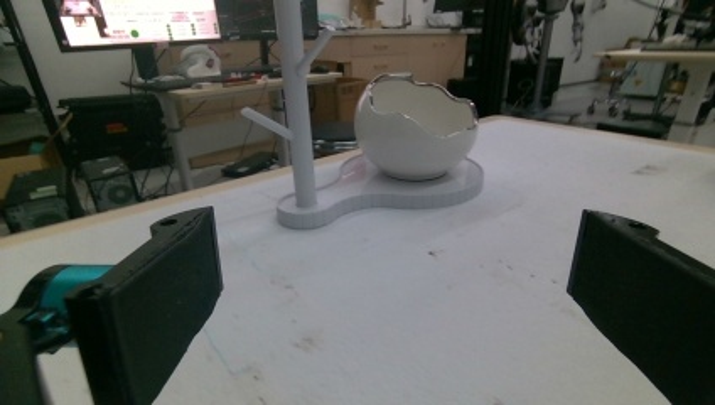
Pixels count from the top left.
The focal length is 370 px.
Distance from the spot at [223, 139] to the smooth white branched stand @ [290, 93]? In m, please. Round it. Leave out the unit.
1.8

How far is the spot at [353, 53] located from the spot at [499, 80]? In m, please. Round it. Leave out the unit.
1.2

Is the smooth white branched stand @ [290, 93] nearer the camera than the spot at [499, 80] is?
Yep

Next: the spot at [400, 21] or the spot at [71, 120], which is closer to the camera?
spot at [71, 120]

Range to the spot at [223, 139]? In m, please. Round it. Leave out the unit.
2.0

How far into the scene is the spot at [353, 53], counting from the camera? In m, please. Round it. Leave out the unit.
2.8

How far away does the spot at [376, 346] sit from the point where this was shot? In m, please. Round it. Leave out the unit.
0.2

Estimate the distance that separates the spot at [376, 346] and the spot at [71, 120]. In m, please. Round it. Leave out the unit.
2.4

